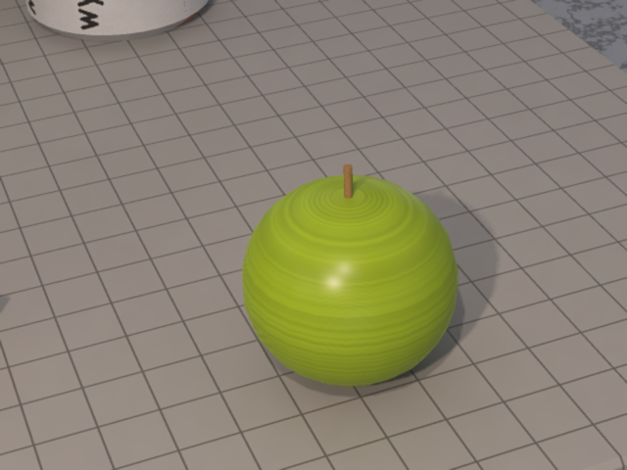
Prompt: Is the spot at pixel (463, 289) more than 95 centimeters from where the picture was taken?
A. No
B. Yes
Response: A. No

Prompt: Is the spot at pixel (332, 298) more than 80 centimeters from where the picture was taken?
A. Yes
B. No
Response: B. No

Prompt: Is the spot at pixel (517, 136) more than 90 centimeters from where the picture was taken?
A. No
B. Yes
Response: A. No

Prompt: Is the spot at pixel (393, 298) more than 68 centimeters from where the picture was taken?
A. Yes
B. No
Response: B. No

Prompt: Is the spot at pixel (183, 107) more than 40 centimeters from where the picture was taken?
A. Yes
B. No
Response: A. Yes

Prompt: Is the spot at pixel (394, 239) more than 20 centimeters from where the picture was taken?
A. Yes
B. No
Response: A. Yes

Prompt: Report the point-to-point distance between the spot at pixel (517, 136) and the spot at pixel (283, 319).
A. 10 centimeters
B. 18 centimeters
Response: B. 18 centimeters

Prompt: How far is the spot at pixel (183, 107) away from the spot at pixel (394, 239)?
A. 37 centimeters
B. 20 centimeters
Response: B. 20 centimeters

